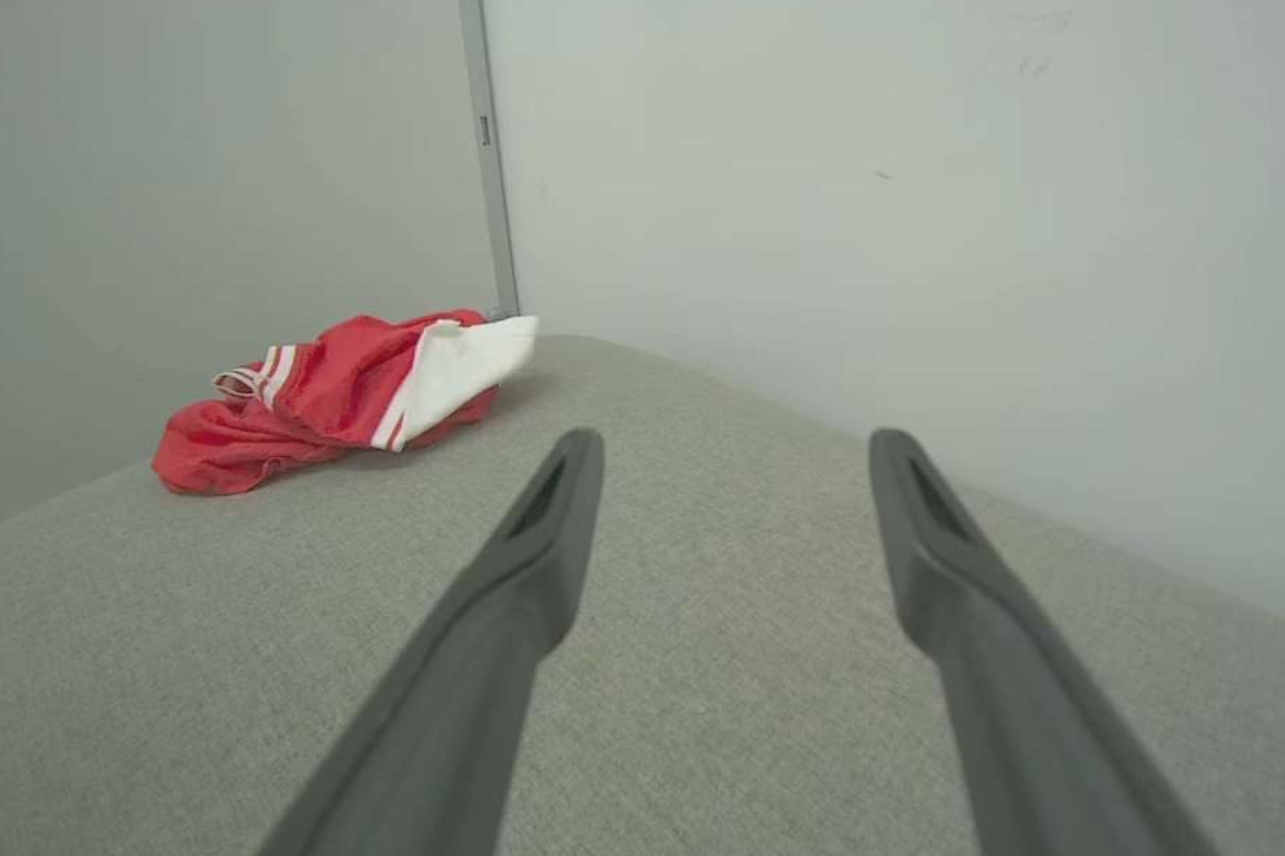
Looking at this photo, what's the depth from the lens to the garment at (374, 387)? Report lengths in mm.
About 443mm

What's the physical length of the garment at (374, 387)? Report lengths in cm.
About 25.3cm

